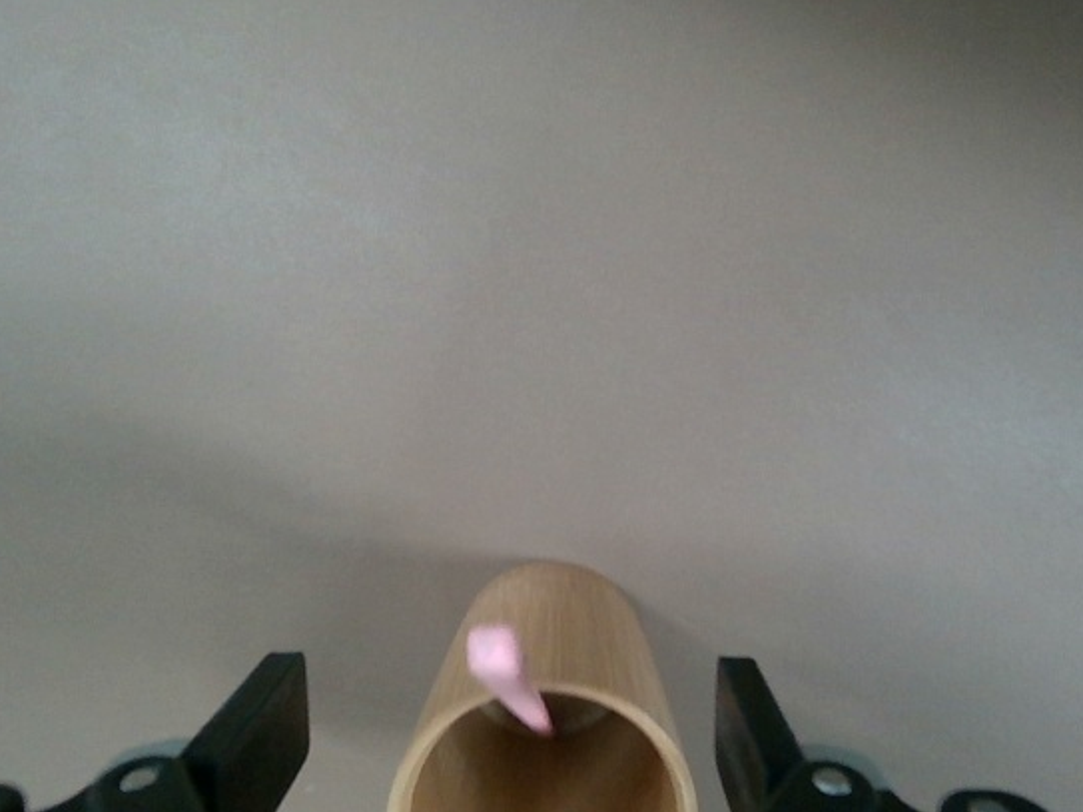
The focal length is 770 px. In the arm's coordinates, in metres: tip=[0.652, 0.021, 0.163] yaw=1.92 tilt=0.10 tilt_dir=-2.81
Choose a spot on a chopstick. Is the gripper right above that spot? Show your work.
Chopstick: pixel (507, 677)
Spot straight below the gripper: (540, 536)
Offset right in the image ≈ -0.006 m
Offset up in the image ≈ -0.016 m
Image right, in the arm's axes = (cos(yaw), sin(yaw)) = (cos(1.92), sin(1.92)) = (-0.342, 0.940)
Image up, in the arm's axes = (-sin(yaw), cos(yaw)) = (-0.940, -0.342)
Move = offset right * image right + offset up * image up = -0.006 * (-0.342, 0.940) + (-0.016) * (-0.940, -0.342) = (0.017, 0.000) m
Target = tip + move = (0.652, 0.021) + (0.017, 0.000) = (0.669, 0.021) m
Length of the move = sqrt(0.017^2 + 0.000^2) = 0.017 m
Lined up (within 0.02 m)? 0.017 < 0.02, so yes
